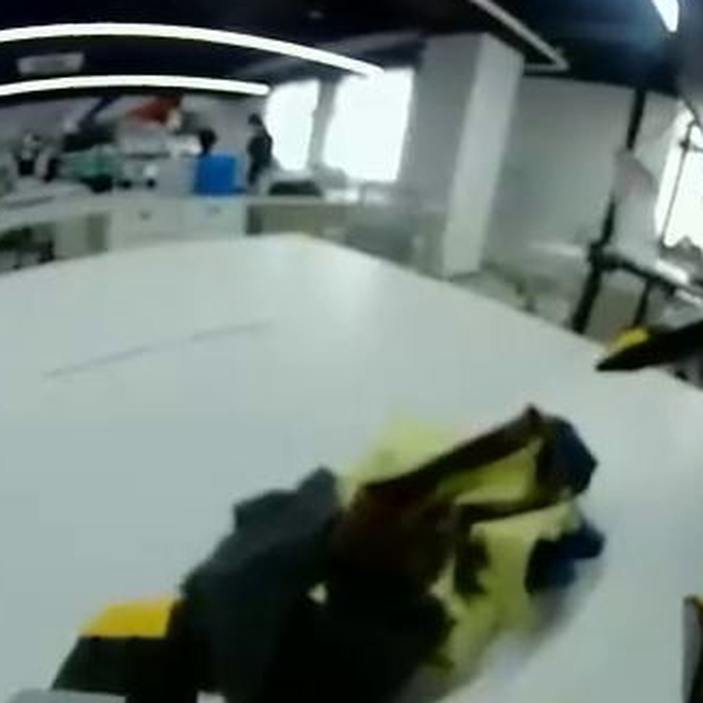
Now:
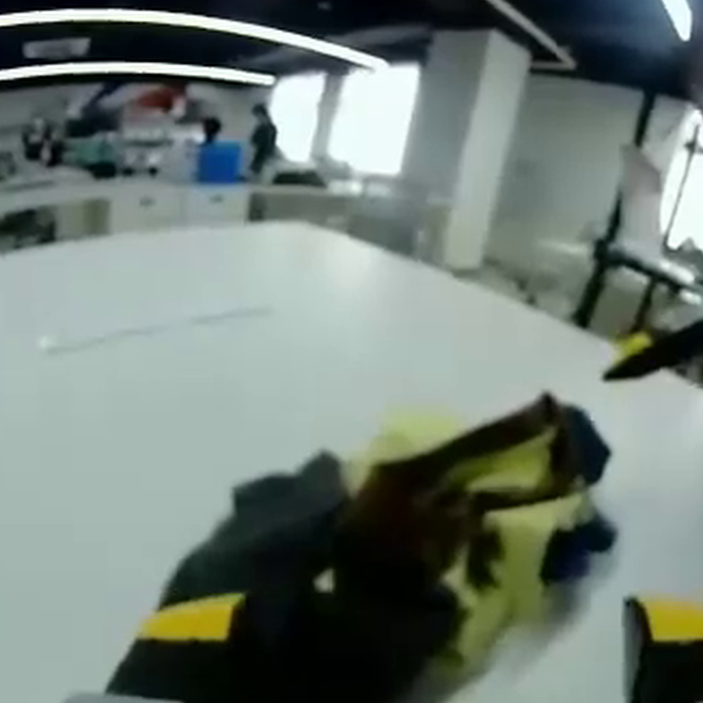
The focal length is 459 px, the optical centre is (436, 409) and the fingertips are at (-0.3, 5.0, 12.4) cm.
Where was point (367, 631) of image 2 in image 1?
[357, 639]
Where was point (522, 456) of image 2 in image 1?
[508, 468]
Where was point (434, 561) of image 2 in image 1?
[421, 573]
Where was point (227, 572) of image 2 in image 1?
[227, 584]
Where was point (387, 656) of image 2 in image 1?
[377, 663]
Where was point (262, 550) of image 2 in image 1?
[260, 563]
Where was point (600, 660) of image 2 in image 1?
[587, 667]
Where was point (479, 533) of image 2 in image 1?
[466, 544]
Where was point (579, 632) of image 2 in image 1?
[565, 640]
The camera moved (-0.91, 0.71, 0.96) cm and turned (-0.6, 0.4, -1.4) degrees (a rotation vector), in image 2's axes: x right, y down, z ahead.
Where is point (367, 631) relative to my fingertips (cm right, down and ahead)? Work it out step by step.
Match in image 1: (357, 639)
Lens distortion: too large to triangulate
Depth by eye ≈ 15.9 cm
Right of the camera ≈ -2.6 cm
Down from the camera ≈ 8.5 cm
Offset = (right, down, depth) - fingertips = (-2.6, 8.5, 15.9) - (-0.3, 5.0, 12.4) = (-2.3, 3.5, 3.5) cm
Between the fingers? no
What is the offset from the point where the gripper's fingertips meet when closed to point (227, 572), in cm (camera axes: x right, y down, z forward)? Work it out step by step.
Match in image 1: (227, 584)
Lens distortion: too large to triangulate
Depth by eye ≈ 18.6 cm
Right of the camera ≈ -9.6 cm
Down from the camera ≈ 7.5 cm
Offset = (right, down, depth) - fingertips = (-9.6, 7.5, 18.6) - (-0.3, 5.0, 12.4) = (-9.3, 2.5, 6.2) cm
Between the fingers? no
